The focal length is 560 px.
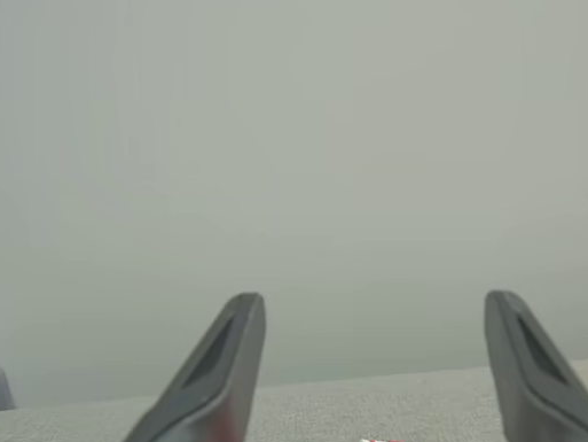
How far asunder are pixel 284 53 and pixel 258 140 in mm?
88

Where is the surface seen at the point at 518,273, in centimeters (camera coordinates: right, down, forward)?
(26.3, 6.1, 63.0)

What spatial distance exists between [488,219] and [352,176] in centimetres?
16.2

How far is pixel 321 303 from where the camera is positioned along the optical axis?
2.117ft

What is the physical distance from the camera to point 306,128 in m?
0.58

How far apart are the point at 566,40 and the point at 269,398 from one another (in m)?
0.44

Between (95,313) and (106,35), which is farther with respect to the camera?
(95,313)

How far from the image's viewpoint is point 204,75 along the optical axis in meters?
0.56

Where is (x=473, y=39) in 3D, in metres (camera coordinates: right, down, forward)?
(0.175, -0.176, 0.544)

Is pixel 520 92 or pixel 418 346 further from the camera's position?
pixel 418 346

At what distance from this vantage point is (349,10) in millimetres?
537

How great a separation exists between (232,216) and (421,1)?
283 mm

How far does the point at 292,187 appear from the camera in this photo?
59.7cm

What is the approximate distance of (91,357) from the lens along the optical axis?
672mm

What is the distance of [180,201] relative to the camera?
23.77 inches

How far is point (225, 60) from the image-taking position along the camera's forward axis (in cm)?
55.4

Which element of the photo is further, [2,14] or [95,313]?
[95,313]

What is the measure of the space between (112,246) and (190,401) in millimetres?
573

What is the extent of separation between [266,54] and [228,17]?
0.05 metres

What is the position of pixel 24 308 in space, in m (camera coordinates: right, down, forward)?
(-0.302, 0.099, 0.650)

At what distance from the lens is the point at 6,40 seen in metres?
0.55
